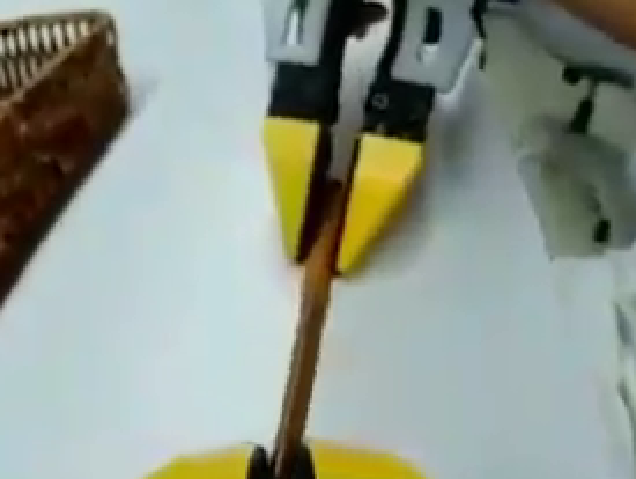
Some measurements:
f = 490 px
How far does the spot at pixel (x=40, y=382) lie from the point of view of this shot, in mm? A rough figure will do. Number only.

133

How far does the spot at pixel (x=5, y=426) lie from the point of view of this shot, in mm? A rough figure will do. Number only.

120

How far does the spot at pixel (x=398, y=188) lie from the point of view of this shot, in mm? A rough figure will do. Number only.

161

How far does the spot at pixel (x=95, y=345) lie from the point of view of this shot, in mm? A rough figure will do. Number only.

145

